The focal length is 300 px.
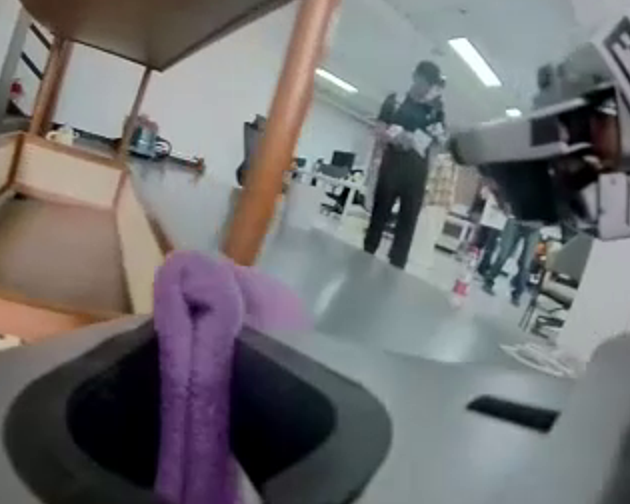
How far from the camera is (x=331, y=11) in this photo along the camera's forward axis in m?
0.12

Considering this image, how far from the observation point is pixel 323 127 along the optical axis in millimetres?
6069

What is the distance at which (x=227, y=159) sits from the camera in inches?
133.43

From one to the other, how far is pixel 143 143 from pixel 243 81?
149.8cm

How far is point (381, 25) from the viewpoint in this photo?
3023 mm

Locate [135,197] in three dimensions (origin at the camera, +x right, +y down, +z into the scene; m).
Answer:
(-0.300, -0.084, 0.444)

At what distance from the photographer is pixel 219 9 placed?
0.23m

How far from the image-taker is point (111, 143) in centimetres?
232.0

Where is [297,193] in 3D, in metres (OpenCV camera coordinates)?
(-0.088, -0.313, 1.648)

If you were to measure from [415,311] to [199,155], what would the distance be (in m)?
2.94

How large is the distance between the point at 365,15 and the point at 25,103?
378.5 cm

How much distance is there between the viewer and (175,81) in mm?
2588

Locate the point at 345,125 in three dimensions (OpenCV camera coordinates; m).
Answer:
(0.777, -2.685, 6.464)

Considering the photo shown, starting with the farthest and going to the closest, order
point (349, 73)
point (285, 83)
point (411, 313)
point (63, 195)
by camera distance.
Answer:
point (349, 73), point (411, 313), point (63, 195), point (285, 83)

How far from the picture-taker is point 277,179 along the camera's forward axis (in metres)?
0.14

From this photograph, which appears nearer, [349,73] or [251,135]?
[251,135]

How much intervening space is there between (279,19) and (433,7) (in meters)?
1.81

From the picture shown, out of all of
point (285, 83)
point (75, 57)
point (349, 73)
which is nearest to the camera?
point (285, 83)

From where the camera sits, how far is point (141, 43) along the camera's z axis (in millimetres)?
359

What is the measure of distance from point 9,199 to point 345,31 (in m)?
4.21

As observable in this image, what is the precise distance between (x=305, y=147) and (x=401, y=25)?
322.4 cm

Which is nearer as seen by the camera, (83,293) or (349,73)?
(83,293)

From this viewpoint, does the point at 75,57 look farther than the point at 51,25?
Yes
